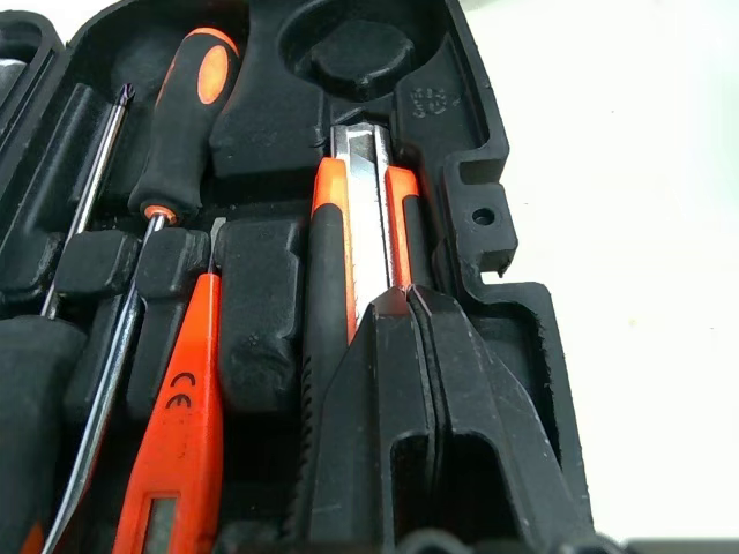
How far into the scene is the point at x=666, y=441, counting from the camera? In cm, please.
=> 9.8
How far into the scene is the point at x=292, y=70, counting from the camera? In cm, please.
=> 15.4
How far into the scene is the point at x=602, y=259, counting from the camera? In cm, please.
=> 12.2
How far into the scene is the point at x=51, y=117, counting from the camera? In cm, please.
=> 14.6
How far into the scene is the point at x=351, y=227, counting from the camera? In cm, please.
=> 11.7
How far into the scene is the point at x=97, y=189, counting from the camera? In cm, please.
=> 13.8
